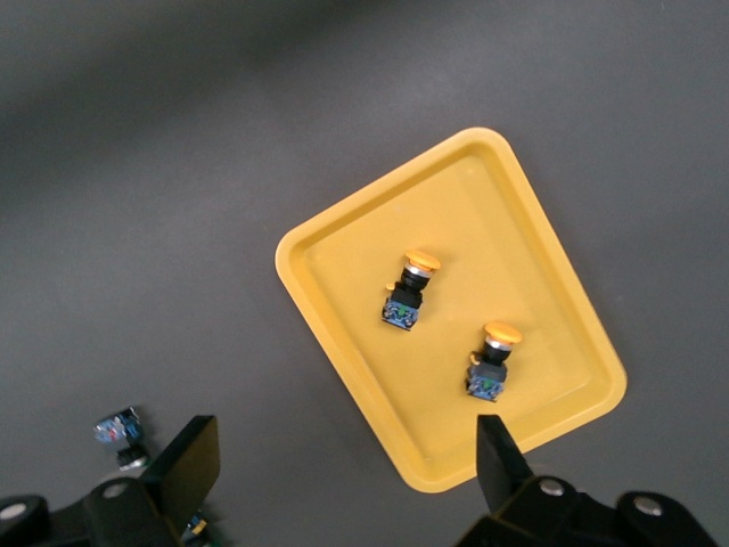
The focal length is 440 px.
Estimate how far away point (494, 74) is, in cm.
44.1
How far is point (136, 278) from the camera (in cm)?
50.2
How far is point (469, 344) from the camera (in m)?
0.490
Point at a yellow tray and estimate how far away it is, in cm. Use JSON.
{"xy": [342, 296], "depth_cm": 48.9}
